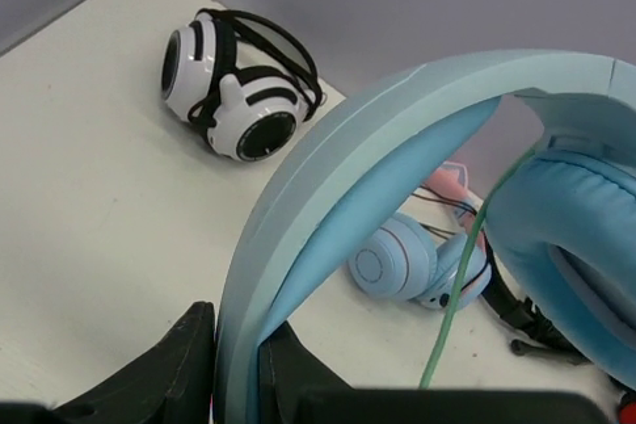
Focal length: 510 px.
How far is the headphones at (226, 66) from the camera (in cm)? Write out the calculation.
Actual span: about 13.9 cm
Endpoints: (186, 26), (292, 133)
Apparent span = sqrt((292 - 186)^2 + (133 - 26)^2) = 151 px
Depth = focal length * actual span / apparent span = 510 * 13.9 / 151 = 46.9 cm
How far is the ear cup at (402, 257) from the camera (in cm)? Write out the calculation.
Actual span: about 7.8 cm
Endpoints: (367, 293), (426, 234)
Apparent span = sqrt((426 - 367)^2 + (293 - 234)^2) = 83 px
Depth = focal length * actual span / apparent span = 510 * 7.8 / 83 = 47.9 cm
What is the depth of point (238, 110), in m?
0.457
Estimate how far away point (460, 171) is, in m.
0.614
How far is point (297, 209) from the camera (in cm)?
11.2
